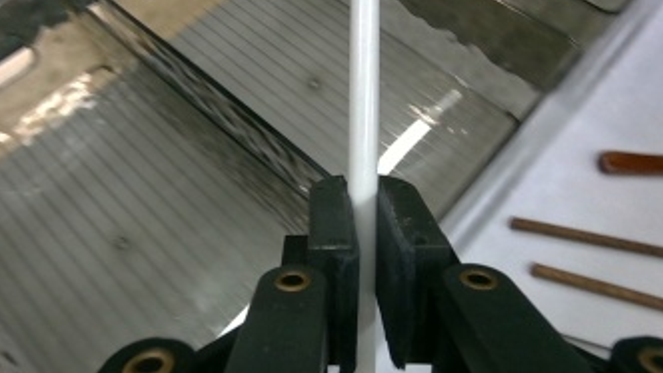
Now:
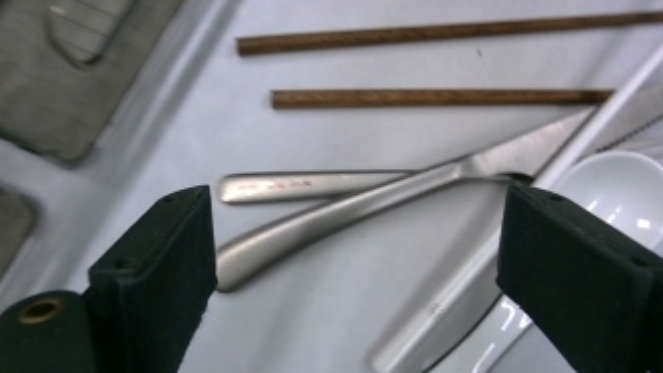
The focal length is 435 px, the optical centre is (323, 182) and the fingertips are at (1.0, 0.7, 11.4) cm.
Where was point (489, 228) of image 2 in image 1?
out of view
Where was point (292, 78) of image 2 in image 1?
[546, 256]
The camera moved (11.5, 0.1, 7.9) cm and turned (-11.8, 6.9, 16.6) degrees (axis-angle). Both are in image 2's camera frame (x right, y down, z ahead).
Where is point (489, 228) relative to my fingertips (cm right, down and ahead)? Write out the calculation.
In image 1: out of view, so can't triangulate
Estimated depth ≈ 18.0 cm
Right of the camera = (x − centre x) × depth / focal length = (489 − 323) × 18.0 / 435 = 6.9 cm
Down from the camera = (y − centre y) × depth / focal length = (228 − 182) × 18.0 / 435 = 1.9 cm
Offset = (right, down, depth) − fingertips = (6.9, 1.9, 18.0) − (1.0, 0.7, 11.4) = (5.9, 1.2, 6.6) cm
Between the fingers? no
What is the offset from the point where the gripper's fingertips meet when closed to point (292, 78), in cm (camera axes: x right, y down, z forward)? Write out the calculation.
In image 1: (546, 256)
Lens distortion: small
Corrected for the turn = (546, 256) rotated by (11.8, -6.9, -16.6) degrees = (483, 109)
Parallax in x = 483 − 292 = 191 px
Pixels from centre = 483 − 323 = 160 px
Depth = (focal length × move right − pixels from centre × move ahead) / parallax = (435 × 11.5 − 160 × 7.9) / 191 = (5002.5 − 1264) / 191 = 3738.5 / 191 = 19.6 cm
Right of the camera = (x − centre x) × depth / focal length = (292 − 323) × 19.6 / 435 = -1.4 cm
Down from the camera = (y − centre y) × depth / focal length = (78 − 182) × 19.6 / 435 = -4.7 cm
Offset = (right, down, depth) − fingertips = (-1.4, -4.7, 19.6) − (1.0, 0.7, 11.4) = (-2.4, -5.4, 8.2) cm
Between the fingers? no
